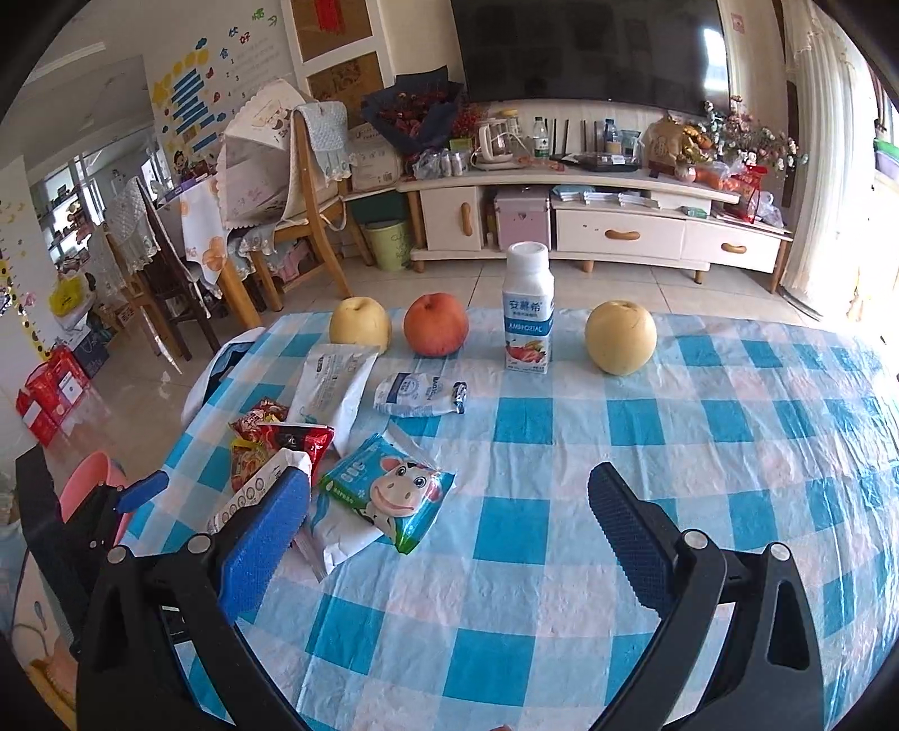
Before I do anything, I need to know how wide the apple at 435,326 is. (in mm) 76 millimetres
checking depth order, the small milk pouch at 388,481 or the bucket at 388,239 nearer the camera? the small milk pouch
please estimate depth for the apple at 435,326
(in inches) 15.2 inches
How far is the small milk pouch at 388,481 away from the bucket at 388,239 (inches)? 59.1 inches
